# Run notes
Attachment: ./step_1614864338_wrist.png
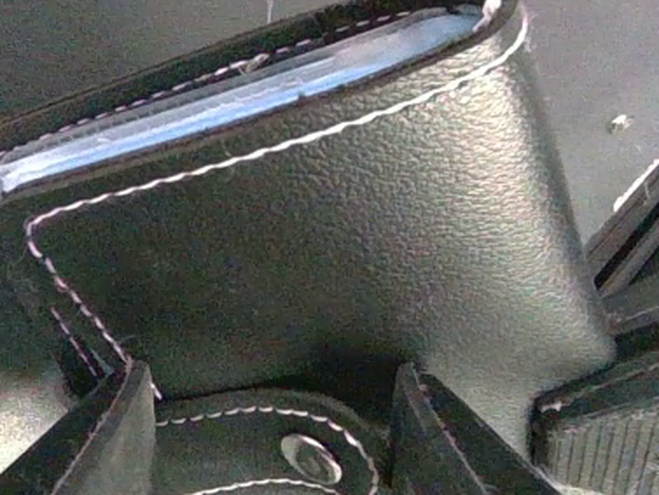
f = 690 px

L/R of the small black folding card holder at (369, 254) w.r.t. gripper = right
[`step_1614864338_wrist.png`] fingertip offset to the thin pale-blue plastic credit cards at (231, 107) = left by 0.005 m; up by 0.043 m; forward by 0.003 m
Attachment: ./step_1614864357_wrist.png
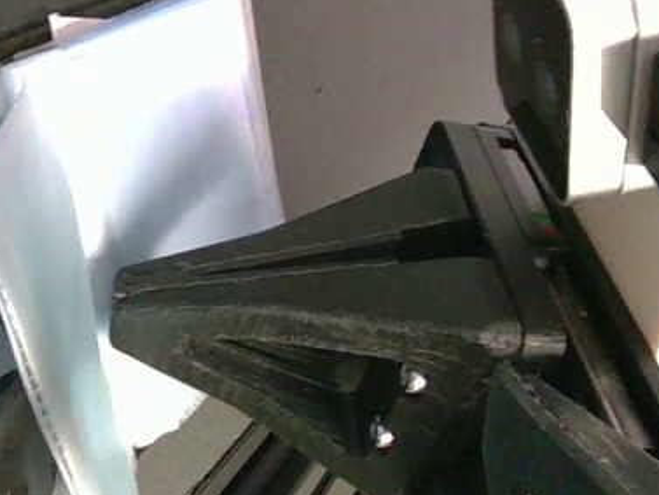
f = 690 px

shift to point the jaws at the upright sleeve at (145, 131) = left by 0.029 m; up by 0.012 m
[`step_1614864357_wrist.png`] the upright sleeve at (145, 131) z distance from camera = 0.155 m
